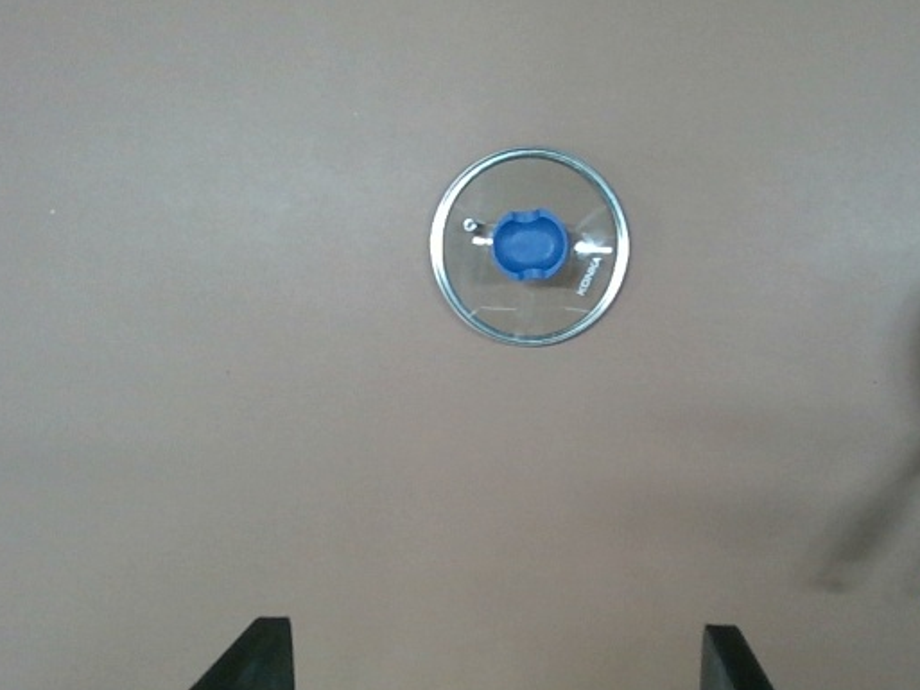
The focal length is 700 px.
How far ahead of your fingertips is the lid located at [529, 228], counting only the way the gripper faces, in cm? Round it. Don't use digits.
Forty-two centimetres
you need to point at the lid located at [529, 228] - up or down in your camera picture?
Up
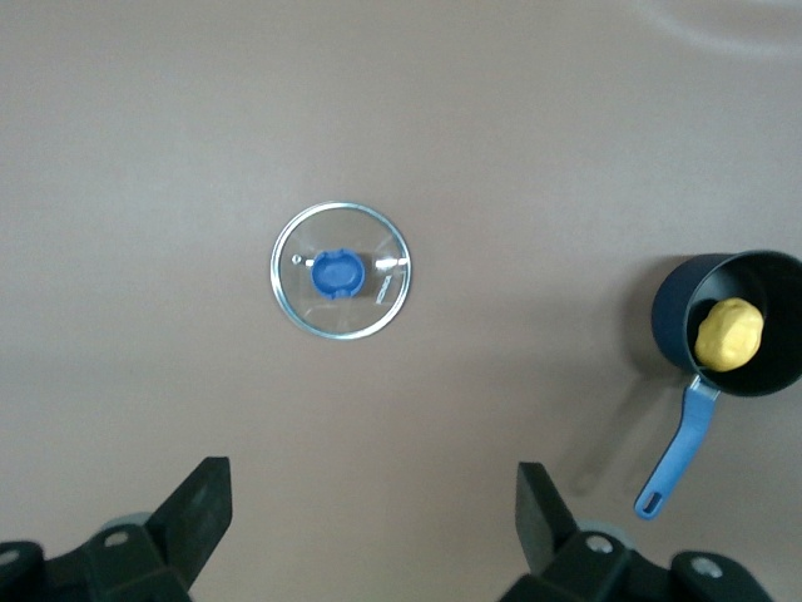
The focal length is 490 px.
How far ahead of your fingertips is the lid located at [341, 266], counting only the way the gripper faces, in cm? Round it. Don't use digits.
Forty centimetres
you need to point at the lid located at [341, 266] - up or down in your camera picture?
Up
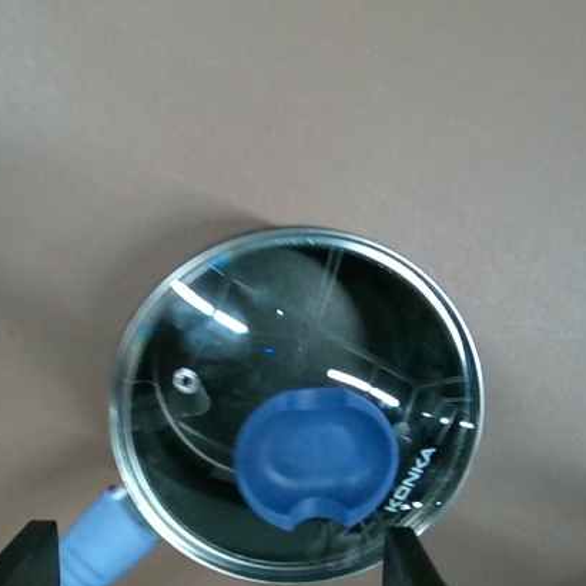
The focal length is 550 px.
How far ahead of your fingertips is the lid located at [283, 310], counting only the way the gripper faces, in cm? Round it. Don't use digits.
Fourteen centimetres
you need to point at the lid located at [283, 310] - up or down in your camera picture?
Up
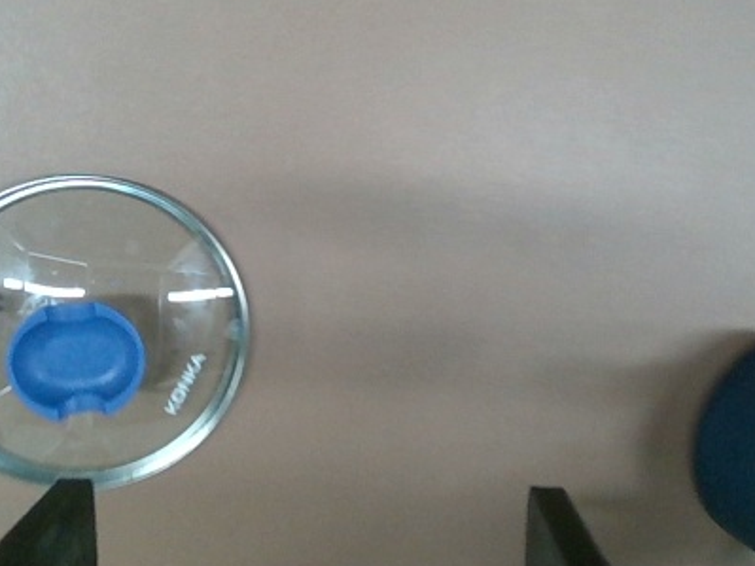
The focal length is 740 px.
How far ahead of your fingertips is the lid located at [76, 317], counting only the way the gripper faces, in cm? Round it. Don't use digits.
Nineteen centimetres
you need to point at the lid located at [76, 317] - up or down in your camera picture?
Up
